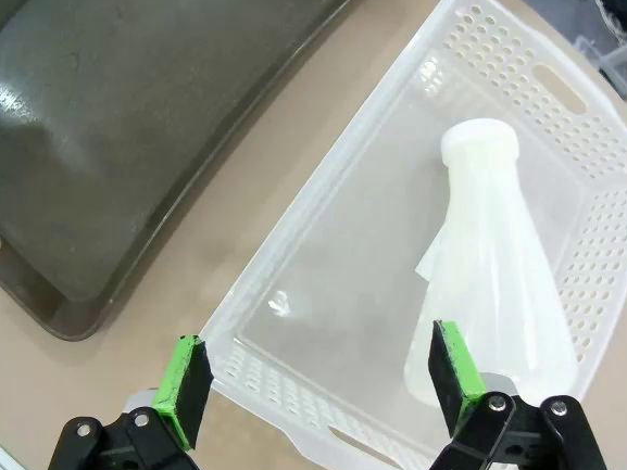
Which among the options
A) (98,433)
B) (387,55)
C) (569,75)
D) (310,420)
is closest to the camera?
(98,433)

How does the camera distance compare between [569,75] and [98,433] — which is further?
[569,75]

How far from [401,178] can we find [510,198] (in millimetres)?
77

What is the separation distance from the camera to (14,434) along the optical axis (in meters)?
0.21

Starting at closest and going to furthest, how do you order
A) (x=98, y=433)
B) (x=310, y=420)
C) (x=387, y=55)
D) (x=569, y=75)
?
1. (x=98, y=433)
2. (x=310, y=420)
3. (x=569, y=75)
4. (x=387, y=55)

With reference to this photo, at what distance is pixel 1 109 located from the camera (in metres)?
0.23

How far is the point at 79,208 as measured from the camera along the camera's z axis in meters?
0.23

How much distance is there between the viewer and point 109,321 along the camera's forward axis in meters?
0.23

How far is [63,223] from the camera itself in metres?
0.23

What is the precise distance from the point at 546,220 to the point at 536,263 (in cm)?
10.0

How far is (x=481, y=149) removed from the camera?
0.23 metres

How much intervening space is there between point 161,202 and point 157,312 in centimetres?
7.1

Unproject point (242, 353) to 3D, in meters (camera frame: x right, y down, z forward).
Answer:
(-0.043, 0.072, 0.230)

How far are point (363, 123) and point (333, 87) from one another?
8.7 centimetres

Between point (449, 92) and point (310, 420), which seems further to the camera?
point (449, 92)

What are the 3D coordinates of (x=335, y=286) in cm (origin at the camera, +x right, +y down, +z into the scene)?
(1.4, 3.3, 25.2)

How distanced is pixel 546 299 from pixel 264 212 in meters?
0.18

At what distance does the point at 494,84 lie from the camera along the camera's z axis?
0.27 metres

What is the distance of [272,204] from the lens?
0.25 meters

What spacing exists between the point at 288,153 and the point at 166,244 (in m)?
0.10

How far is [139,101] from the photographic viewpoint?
0.807 feet

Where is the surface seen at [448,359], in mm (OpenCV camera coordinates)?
(42, 39, 114)
